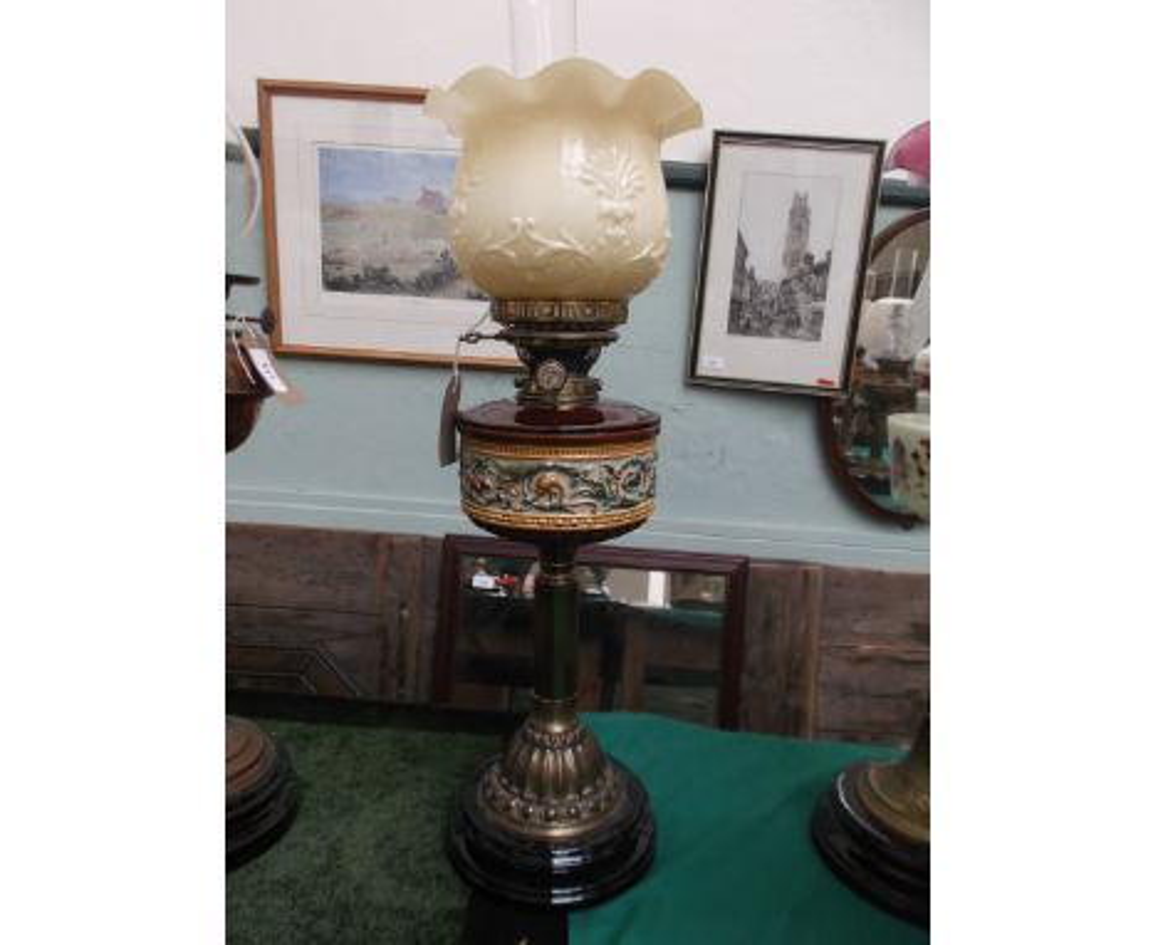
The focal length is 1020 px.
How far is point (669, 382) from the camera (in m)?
0.993
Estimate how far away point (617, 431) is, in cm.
68.6
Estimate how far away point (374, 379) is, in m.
1.010
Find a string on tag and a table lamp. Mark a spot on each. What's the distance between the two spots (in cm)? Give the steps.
String on tag: at (454, 397), depth ≈ 74.3 cm
Table lamp: at (560, 436), depth ≈ 67.6 cm
Offset in the image plane ≈ 8.5 cm
Depth offset = 74.3 - 67.6 = 6.7 cm
Straight-line distance = sqrt(offset in the image plane^2 + depth offset^2) = sqrt(8.5^2 + 6.7^2) = 10.8 cm
